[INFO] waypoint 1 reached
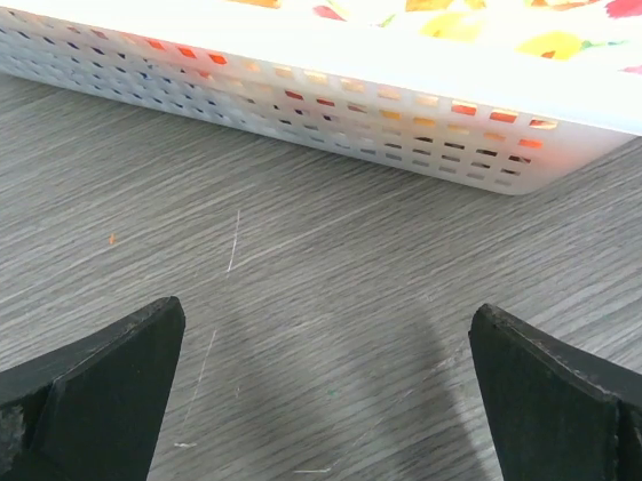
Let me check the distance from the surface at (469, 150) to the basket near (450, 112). approx. 2.8 cm
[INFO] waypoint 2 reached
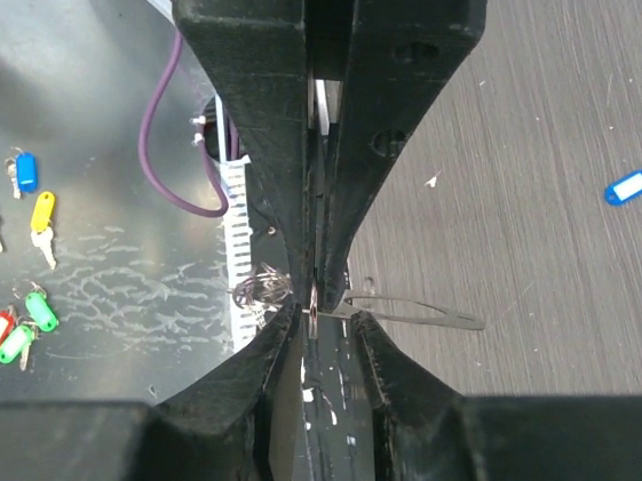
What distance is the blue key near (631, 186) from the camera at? approx. 47.9 cm
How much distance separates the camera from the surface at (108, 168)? approx. 58.4 cm
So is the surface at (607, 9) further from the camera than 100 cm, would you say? no
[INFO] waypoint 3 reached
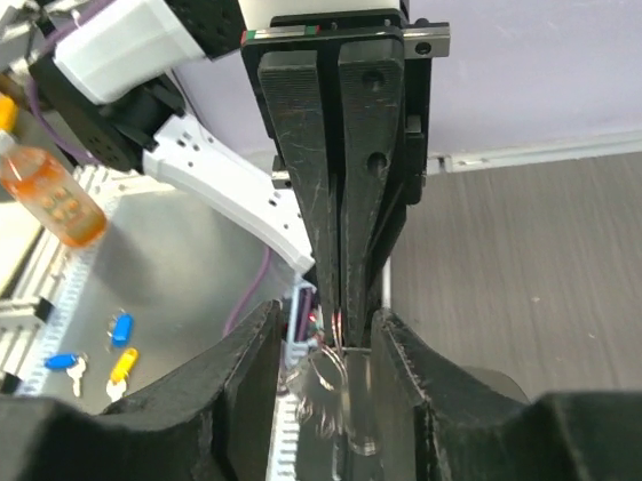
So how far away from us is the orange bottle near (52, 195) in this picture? approx. 71.4 cm
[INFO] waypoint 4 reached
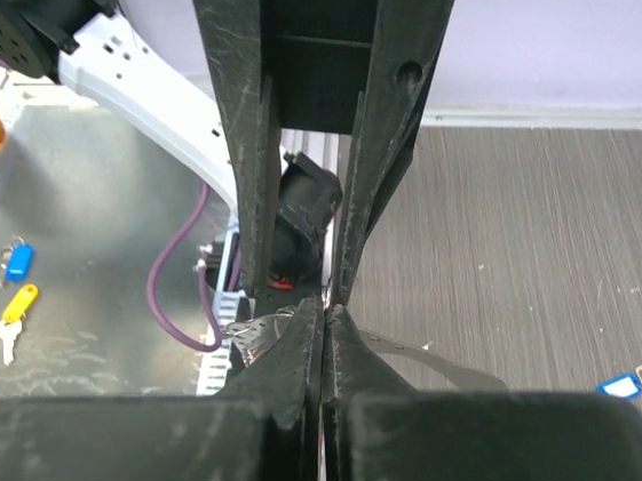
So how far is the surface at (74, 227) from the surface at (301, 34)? approx. 54.1 cm
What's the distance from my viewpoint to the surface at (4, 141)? approx. 69.5 cm
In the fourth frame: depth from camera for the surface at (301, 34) approx. 16.1 cm
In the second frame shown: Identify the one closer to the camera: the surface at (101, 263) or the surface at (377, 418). the surface at (377, 418)
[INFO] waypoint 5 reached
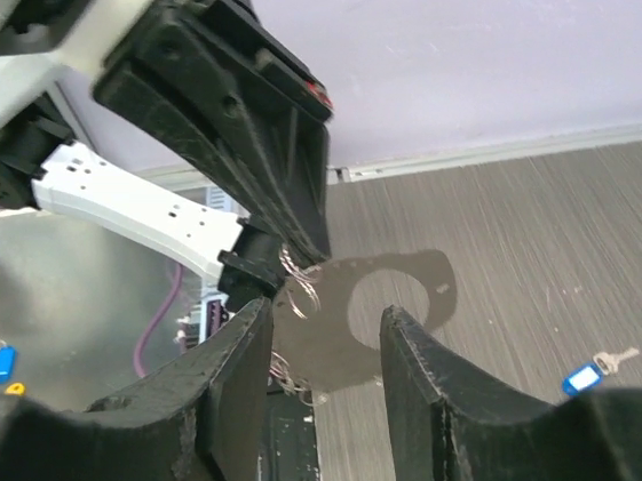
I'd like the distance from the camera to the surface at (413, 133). approx. 80.4 cm
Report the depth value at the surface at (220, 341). approx. 11.0 cm
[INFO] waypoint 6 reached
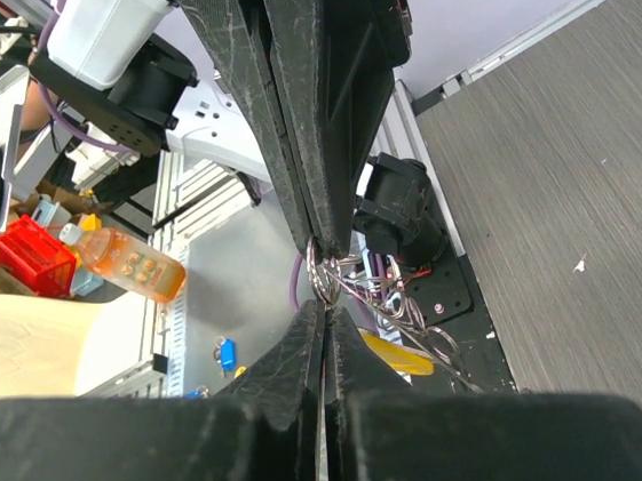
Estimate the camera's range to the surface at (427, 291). approx. 55.8 cm
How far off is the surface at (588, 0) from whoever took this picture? approx. 62.4 cm
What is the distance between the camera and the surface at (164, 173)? approx. 111.9 cm
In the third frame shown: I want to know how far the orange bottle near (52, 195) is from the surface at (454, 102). approx. 59.7 cm
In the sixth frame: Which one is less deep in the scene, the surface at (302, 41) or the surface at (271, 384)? the surface at (271, 384)
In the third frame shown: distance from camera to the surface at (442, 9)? approx. 62.0 cm
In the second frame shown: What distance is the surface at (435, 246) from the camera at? approx. 50.5 cm
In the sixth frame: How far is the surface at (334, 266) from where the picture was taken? approx. 14.9 cm
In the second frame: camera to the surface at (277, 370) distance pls approx. 9.4 cm
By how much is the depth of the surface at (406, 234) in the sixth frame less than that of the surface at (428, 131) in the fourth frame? 18.3 cm
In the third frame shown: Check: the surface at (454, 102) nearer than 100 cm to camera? yes
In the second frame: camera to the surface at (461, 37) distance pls approx. 8.3 cm
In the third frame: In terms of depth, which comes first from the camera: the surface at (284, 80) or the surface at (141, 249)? the surface at (284, 80)
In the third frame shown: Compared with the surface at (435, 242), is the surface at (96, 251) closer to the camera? no
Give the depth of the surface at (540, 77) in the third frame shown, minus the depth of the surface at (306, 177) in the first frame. 46.1 cm
